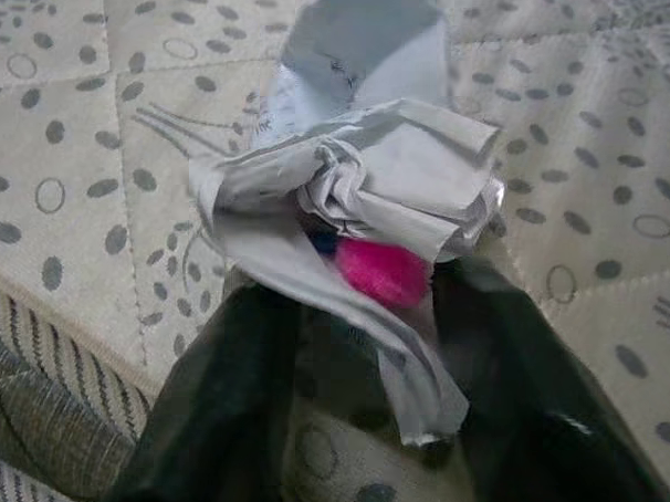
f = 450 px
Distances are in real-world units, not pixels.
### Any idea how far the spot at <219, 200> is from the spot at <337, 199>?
2.3 cm

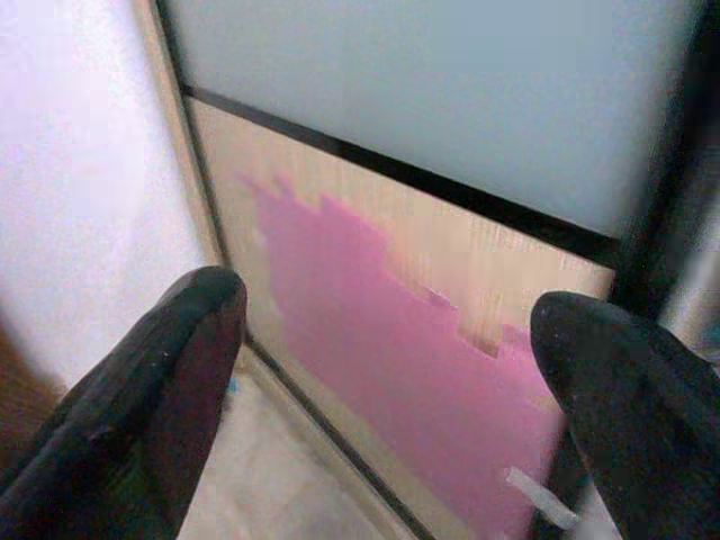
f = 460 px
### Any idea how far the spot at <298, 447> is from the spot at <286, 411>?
8.8 cm

